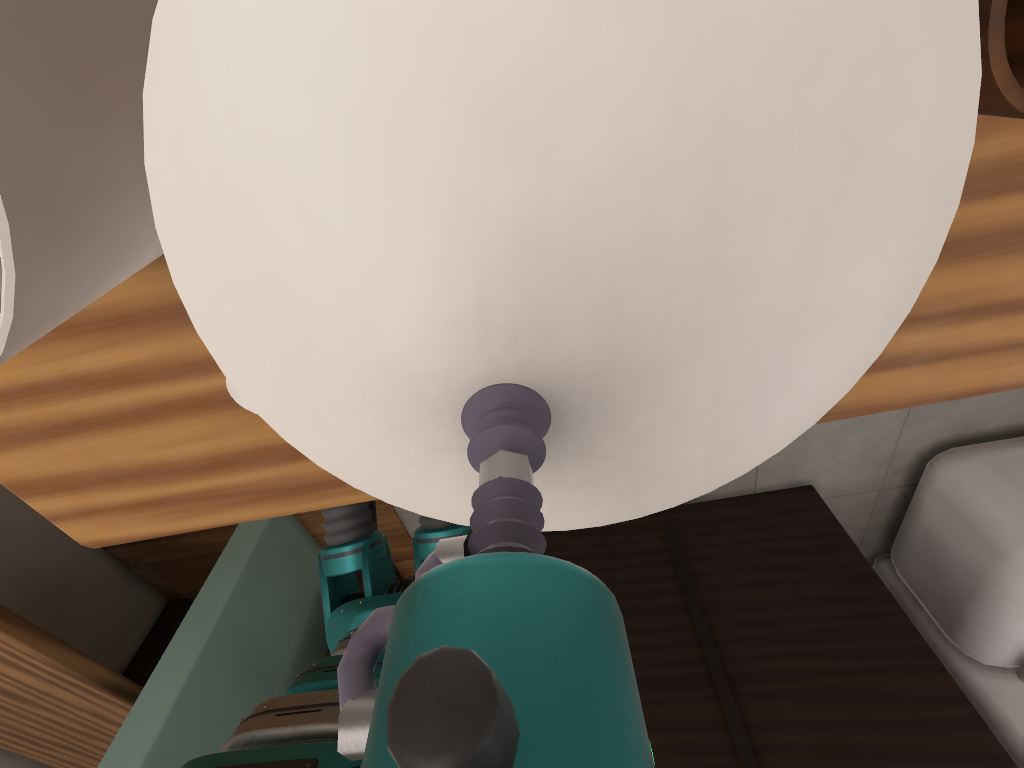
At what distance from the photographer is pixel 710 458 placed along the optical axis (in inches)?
5.30

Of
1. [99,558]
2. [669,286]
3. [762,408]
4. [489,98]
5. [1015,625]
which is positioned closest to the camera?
[489,98]

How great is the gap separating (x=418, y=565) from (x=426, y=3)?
2.697 feet

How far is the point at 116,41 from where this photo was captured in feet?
0.471

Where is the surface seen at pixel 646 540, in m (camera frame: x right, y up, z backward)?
(0.474, -0.552, -1.583)

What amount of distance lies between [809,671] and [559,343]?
152.0cm

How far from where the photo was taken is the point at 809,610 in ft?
4.233

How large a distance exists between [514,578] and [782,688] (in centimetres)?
150.7

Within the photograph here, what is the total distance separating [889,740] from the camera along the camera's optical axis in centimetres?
103.9

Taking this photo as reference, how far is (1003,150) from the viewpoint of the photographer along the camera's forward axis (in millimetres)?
285

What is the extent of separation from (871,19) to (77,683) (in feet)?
5.758

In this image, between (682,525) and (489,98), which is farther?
(682,525)

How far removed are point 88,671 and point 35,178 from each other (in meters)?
1.582

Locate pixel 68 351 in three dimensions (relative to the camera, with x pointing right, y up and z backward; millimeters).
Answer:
(-358, 26, -362)

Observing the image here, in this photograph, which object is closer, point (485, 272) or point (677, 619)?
point (485, 272)

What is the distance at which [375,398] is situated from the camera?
119mm

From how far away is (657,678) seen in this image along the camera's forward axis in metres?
1.243

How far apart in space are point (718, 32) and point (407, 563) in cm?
200.5

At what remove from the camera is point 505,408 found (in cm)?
11.3

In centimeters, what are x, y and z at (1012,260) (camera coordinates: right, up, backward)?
(36.5, 9.0, -32.7)

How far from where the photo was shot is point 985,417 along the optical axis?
1.441 meters

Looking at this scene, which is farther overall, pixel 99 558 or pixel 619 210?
pixel 99 558

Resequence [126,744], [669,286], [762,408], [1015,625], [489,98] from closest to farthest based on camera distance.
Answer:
[489,98] → [669,286] → [762,408] → [126,744] → [1015,625]
